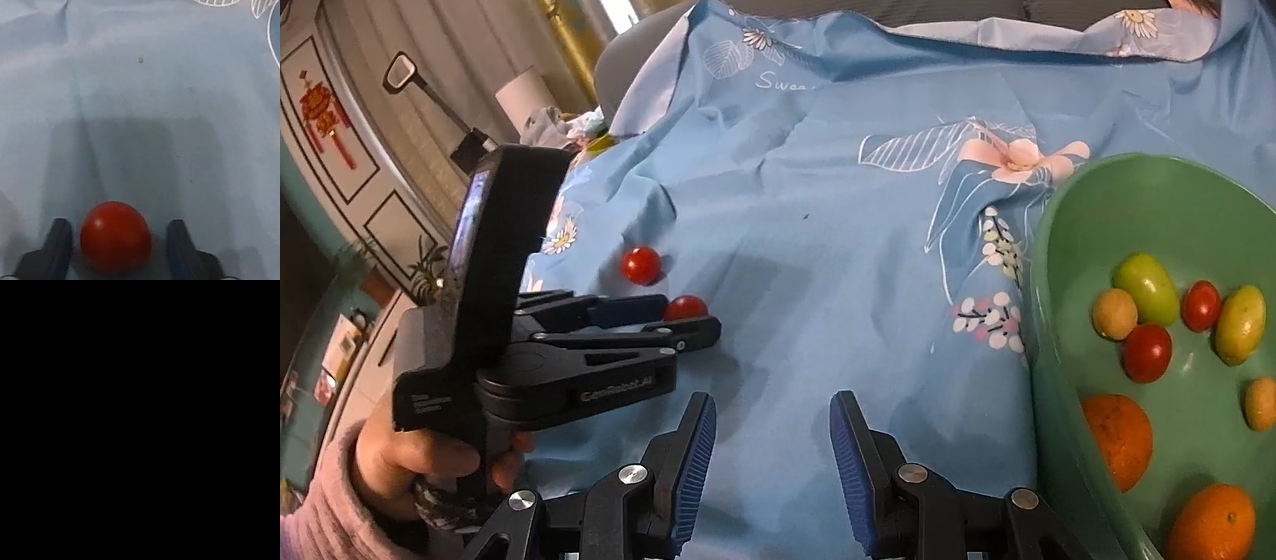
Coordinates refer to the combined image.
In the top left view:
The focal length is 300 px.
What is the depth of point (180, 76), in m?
0.18
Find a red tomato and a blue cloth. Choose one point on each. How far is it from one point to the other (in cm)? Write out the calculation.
Red tomato: pixel (115, 236), depth ~ 11.0 cm
Blue cloth: pixel (122, 54), depth ~ 18.9 cm
Offset across the image ~ 9.6 cm
Depth offset = 18.9 - 11.0 = 7.9 cm
Total distance = sqrt(offset across the image**2 + depth offset**2) = sqrt(9.6**2 + 7.9**2) = 12.4 cm
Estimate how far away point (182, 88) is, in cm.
17.6
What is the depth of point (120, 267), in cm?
10.9
